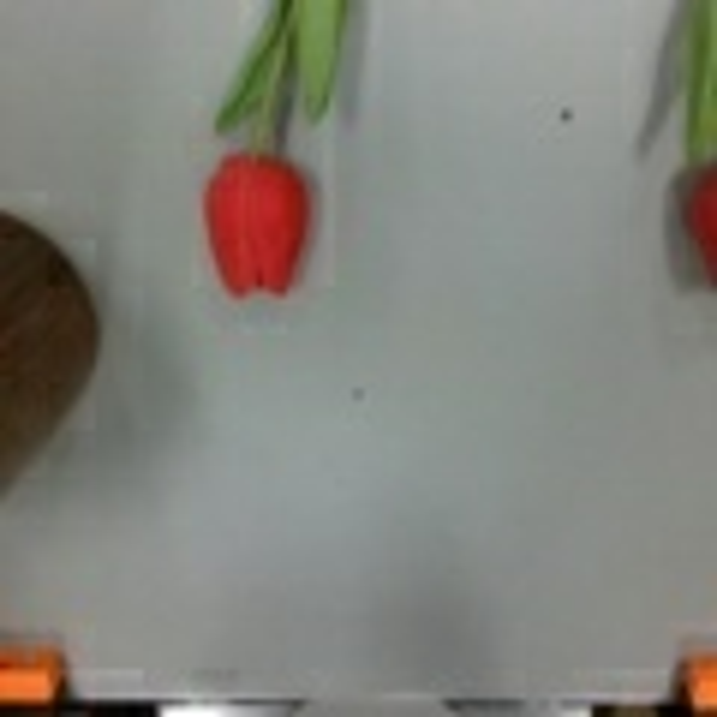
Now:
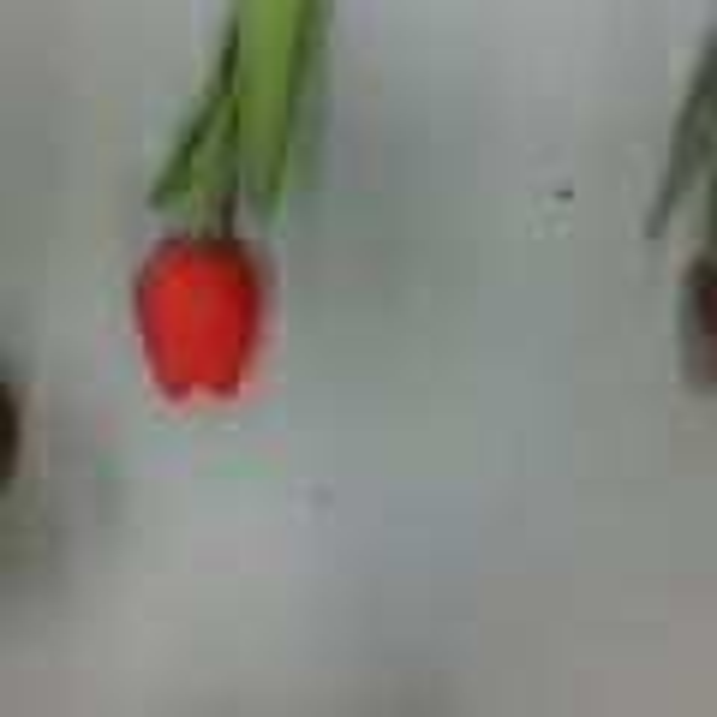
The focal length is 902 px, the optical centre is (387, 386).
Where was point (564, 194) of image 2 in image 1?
[565, 116]
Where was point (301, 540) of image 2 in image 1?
[341, 432]
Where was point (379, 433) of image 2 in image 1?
[408, 333]
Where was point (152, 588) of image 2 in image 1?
[211, 477]
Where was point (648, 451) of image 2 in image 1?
[641, 346]
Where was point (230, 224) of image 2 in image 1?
[281, 148]
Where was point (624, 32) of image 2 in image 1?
out of view
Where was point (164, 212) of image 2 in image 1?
[226, 136]
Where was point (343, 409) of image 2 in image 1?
[378, 311]
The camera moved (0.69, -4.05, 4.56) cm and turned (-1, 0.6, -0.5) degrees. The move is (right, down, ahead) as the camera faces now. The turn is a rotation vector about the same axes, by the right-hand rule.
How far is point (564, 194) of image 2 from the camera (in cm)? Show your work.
Match in image 1: (565, 116)
Lens distortion: small
With the camera's turn undone = (565, 116) rotated by (1, -0.6, 0.5) degrees = (559, 101)
Shift in y = 101 − 194 = -93 px
Pixels from centre = 101 − 386 = -285 px
Depth = (focal length × move down − pixels from centre × move ahead) ÷ shift = (902 × (-4.05) − (-285) × 4.56) ÷ (-93) = (-3653.1 − (-1299.6)) ÷ (-93) = -2353.5 ÷ (-93) = 25.3 cm
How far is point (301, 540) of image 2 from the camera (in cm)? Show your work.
Match in image 1: (341, 432)
Lens distortion: small
With the camera's turn undone = (341, 432) rotated by (1, -0.6, 0.5) degrees = (331, 416)
Shift in y = 416 − 540 = -124 px
Pixels from centre = 416 − 386 = 30 px
Depth = (focal length × move down − pixels from centre × move ahead) ÷ shift = (902 × (-4.05) − 30 × 4.56) ÷ (-124) = (-3653.1 − 136.8) ÷ (-124) = -3789.9 ÷ (-124) = 30.6 cm
